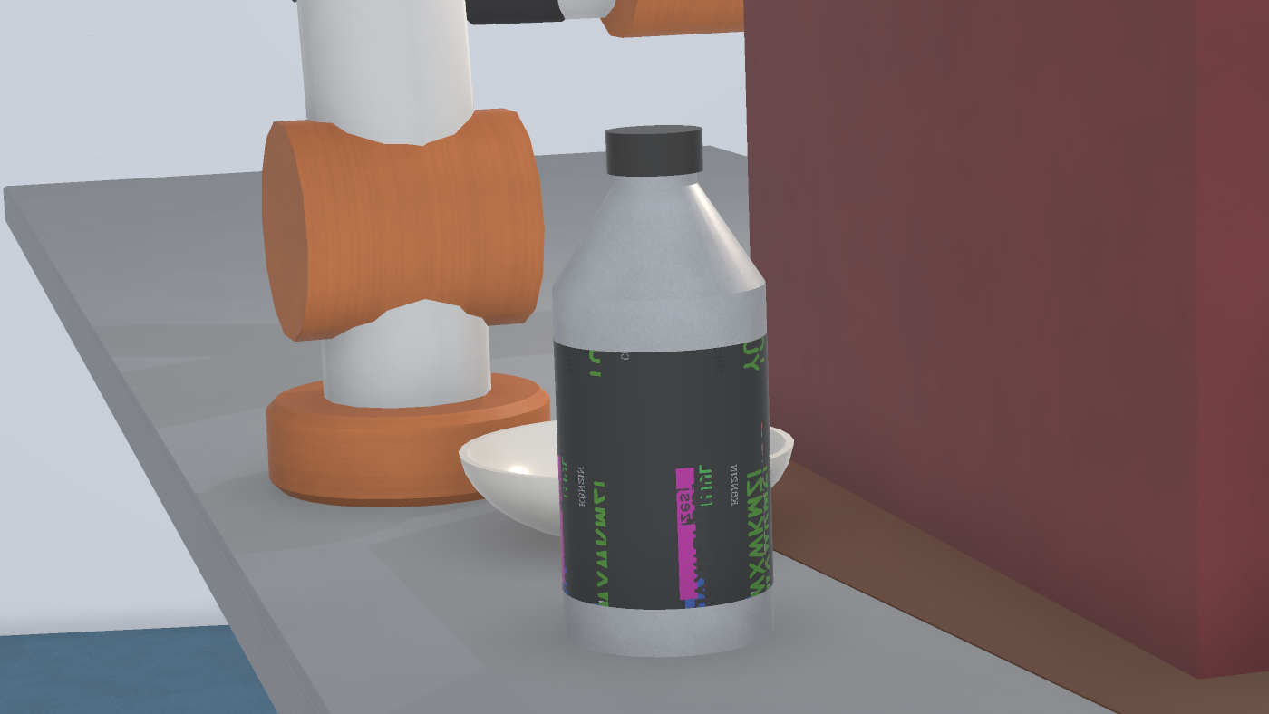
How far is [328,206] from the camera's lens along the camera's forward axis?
113.8 centimetres

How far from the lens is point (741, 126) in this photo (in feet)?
13.50

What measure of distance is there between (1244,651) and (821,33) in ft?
1.15

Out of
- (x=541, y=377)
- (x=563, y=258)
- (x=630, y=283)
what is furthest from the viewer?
(x=563, y=258)

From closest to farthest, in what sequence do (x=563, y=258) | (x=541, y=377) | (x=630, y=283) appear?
(x=630, y=283), (x=541, y=377), (x=563, y=258)

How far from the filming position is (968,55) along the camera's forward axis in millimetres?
1008

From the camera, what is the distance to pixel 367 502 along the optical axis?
115.3 centimetres

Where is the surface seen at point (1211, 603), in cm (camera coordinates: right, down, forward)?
(16.8, 7.1, 87.8)

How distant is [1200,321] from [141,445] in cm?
64.8

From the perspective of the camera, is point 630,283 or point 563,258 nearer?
point 630,283

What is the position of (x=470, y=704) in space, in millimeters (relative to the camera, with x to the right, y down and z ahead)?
(-48, 101, 881)

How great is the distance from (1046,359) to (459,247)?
0.28m

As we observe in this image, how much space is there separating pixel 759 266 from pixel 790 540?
7.53 inches

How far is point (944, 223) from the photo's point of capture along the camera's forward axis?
1040 mm

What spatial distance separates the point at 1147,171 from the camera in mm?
886

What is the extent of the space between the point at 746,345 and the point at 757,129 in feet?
1.03

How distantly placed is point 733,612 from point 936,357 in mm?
167

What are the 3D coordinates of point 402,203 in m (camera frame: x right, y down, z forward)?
(-0.088, -0.058, 1.146)

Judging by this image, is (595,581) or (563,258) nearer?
(595,581)

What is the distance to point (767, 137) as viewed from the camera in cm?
121.4

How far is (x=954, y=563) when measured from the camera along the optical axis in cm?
103.2

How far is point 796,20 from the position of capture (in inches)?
46.05

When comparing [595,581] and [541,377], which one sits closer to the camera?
[595,581]
